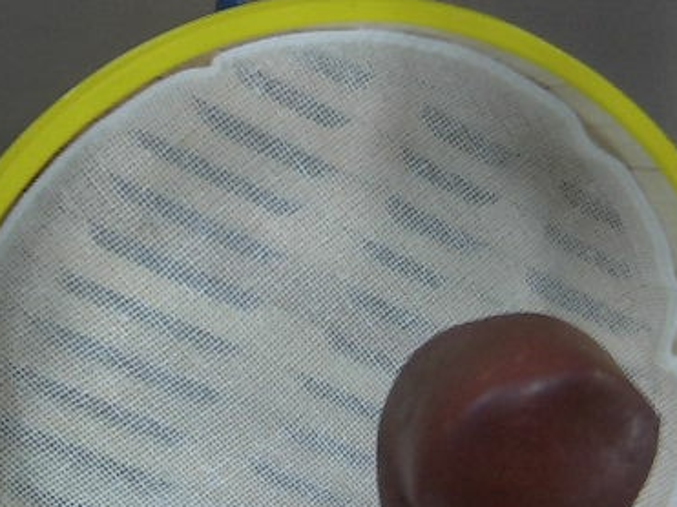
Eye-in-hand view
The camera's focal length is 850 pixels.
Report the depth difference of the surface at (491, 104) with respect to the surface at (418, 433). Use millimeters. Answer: It's 88mm deeper.
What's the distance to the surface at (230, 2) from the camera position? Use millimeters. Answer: That's 304mm.
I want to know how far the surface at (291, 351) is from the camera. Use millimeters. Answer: I'd estimate 236mm.
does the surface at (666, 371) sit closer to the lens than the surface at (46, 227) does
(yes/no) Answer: No
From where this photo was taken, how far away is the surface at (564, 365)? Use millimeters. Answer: Its depth is about 143mm.
